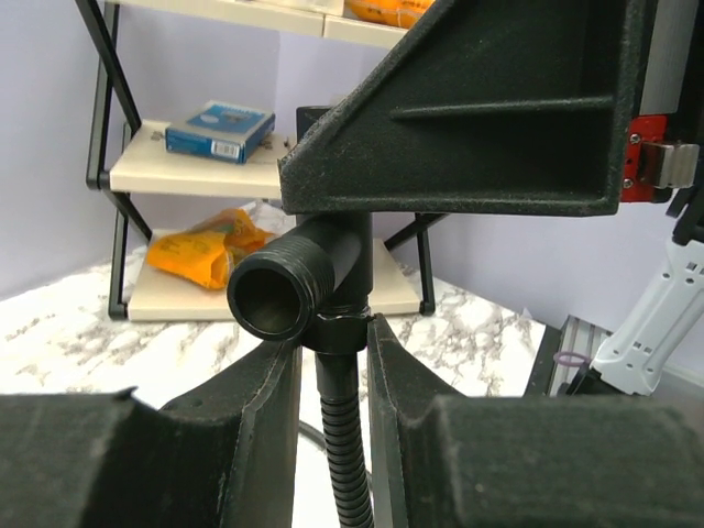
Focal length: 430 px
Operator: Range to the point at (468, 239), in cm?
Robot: roughly 88.4 centimeters
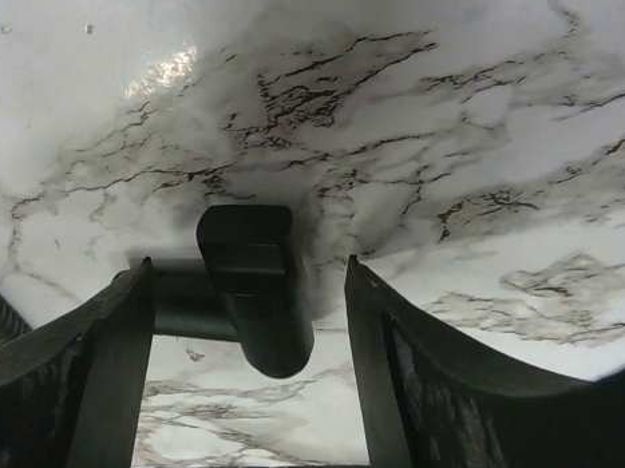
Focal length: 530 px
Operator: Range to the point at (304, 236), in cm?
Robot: roughly 15.4 centimeters
